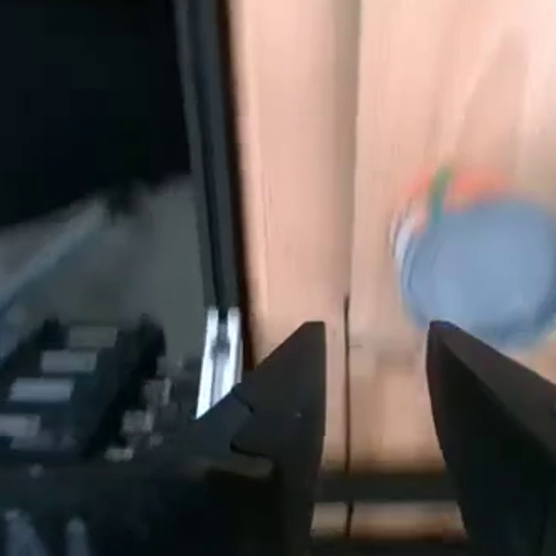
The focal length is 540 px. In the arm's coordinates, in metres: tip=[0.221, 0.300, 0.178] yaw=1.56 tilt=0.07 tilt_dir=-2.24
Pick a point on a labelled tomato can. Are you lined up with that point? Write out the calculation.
Labelled tomato can: at (486, 255)
Going straight down, the gripper lands at: (378, 200)
Error right in the image ≈ 0.038 m
Error up in the image ≈ -0.007 m
Image right, in the arm's axes = (cos(yaw), sin(yaw)) = (cos(1.56), sin(1.56)) = (0.011, 1.000)
Image up, in the arm's axes = (-sin(yaw), cos(yaw)) = (-1.000, 0.011)
Move = error right * image right + error up * image up = 0.038 * (0.011, 1.000) + (-0.007) * (-1.000, 0.011) = (0.007, 0.038) m
Target = tip + move = (0.221, 0.300) + (0.007, 0.038) = (0.228, 0.338) m
Length of the move = sqrt(0.007^2 + 0.038^2) = 0.039 m
Lined up (within 0.02 m)? 0.039 >= 0.02, so no
